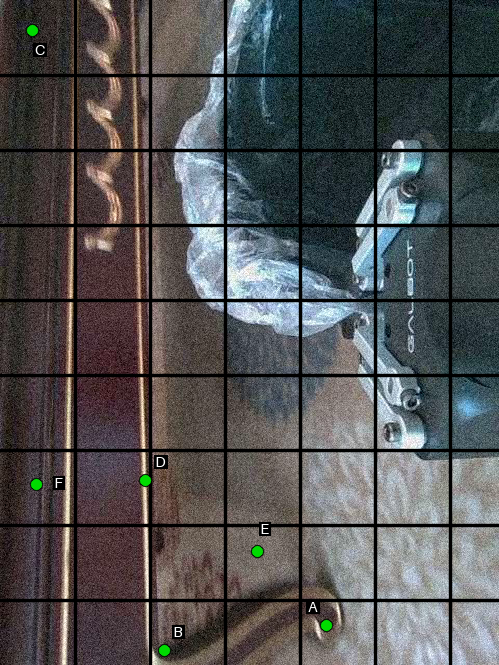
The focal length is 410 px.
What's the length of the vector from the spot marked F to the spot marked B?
10.1 in.
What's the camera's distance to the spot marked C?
22.1 in.
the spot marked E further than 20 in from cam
Yes.
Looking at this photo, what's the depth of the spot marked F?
17.2 in.
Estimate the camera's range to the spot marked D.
19.8 in.
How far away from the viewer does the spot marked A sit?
24.0 in.
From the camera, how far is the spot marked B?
19.2 in.
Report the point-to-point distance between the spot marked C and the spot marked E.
37.0 in.
